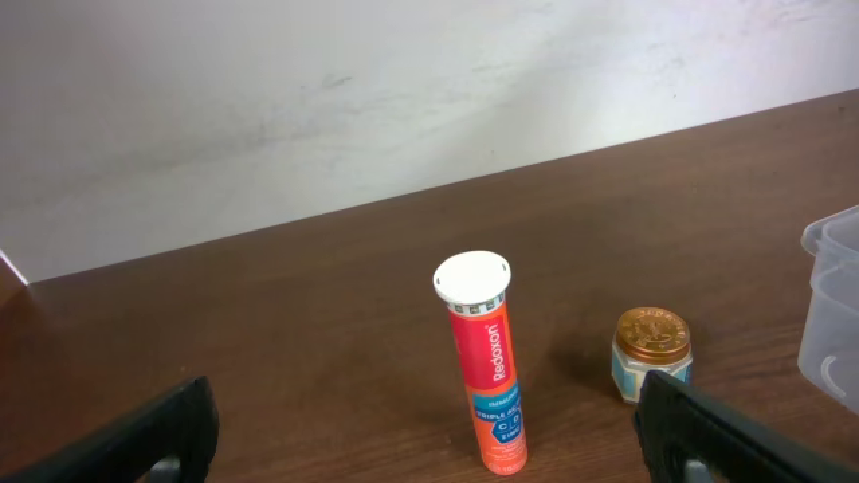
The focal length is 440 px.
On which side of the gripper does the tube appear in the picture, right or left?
right
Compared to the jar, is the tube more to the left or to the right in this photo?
left
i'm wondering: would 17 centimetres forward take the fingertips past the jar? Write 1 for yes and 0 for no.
1
